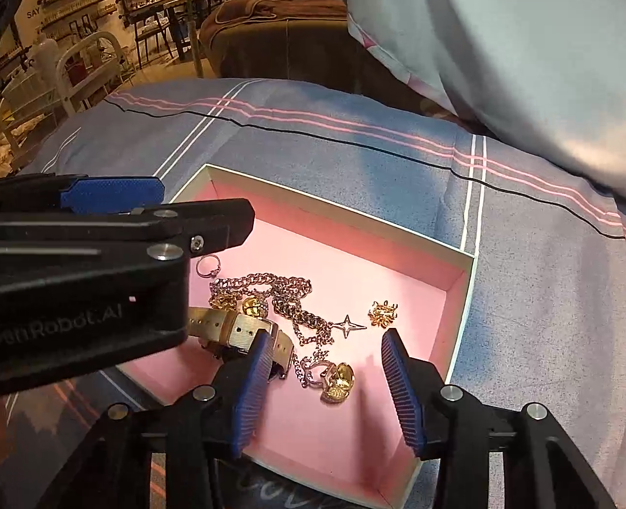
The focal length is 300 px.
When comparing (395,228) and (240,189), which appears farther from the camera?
(240,189)

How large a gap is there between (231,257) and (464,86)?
0.377 metres

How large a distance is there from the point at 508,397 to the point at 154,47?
14.951ft

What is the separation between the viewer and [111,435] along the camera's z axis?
5.3 cm

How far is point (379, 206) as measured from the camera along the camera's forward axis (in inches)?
9.54

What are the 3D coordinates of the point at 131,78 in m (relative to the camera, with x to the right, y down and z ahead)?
(-2.069, -1.973, 2.488)

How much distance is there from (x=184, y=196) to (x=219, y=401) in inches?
6.40

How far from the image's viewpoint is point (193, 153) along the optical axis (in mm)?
301

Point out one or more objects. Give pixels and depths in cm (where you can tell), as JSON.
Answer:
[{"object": "beige strap", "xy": [237, 326], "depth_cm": 13.4}, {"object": "large pale pillow", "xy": [569, 39]}, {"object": "blue-grey striped bedspread", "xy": [546, 285], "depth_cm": 19.3}, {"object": "silver ring", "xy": [208, 265]}, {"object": "pink-lined open box", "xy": [465, 279], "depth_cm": 16.4}, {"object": "gold brooch", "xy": [382, 313], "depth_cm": 19.6}]

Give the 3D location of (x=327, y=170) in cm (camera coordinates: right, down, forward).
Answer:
(1.3, -7.7, 26.8)

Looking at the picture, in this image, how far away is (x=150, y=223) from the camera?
0.072 metres

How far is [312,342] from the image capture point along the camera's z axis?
0.188 m

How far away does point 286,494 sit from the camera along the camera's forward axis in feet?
0.444

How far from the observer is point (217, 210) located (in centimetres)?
10.3

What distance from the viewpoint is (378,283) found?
20.8cm

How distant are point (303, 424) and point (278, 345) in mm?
61

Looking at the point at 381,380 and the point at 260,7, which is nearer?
the point at 381,380

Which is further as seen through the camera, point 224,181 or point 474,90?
point 474,90
